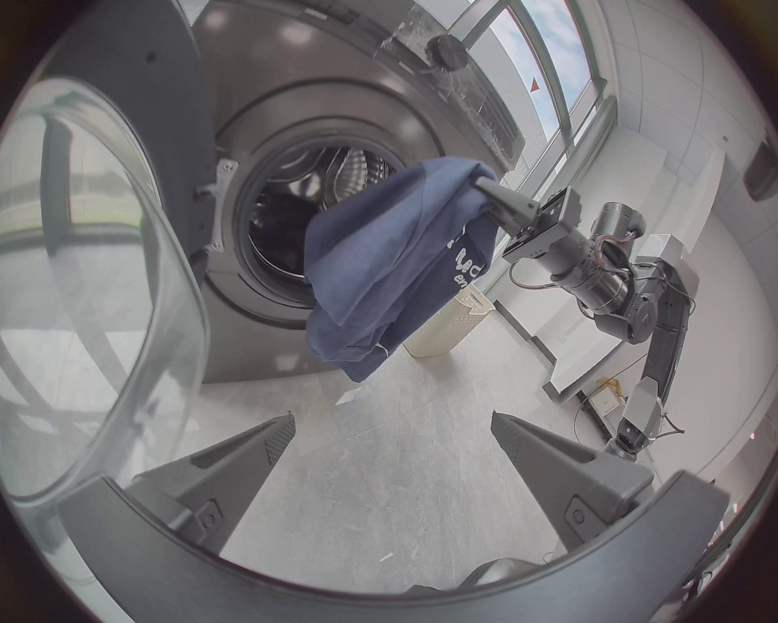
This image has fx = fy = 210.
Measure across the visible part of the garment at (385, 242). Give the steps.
Physical size: about 16.7 cm
Edge pixels: (347, 199), (442, 307)
Size in pixels = sqrt((442 - 347)^2 + (307 - 199)^2) = 144 px
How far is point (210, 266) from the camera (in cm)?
25.9
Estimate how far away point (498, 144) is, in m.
0.308
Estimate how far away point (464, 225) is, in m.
0.183
